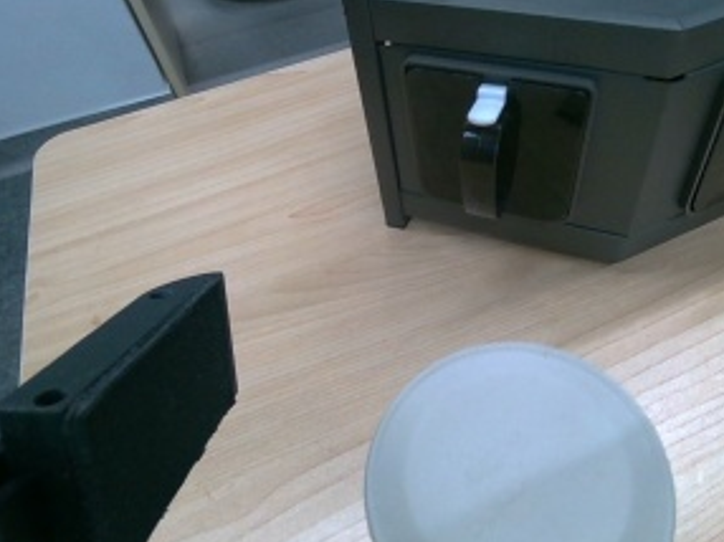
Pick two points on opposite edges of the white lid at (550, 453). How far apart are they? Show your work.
True span: about 5.8 cm
Opposite edges: (370, 453), (661, 453)
Span in the image = 661 - 370 = 291 px
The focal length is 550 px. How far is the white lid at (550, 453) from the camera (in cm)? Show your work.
Depth = focal length * true span / span in the image = 550 * 5.8 / 291 = 11.0 cm
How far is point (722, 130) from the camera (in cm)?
25.0
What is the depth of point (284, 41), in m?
1.680
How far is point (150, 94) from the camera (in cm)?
140.1
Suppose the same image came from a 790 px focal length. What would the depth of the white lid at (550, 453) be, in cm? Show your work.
Depth = focal length * true span / span in the image = 790 * 5.8 / 291 = 15.7 cm
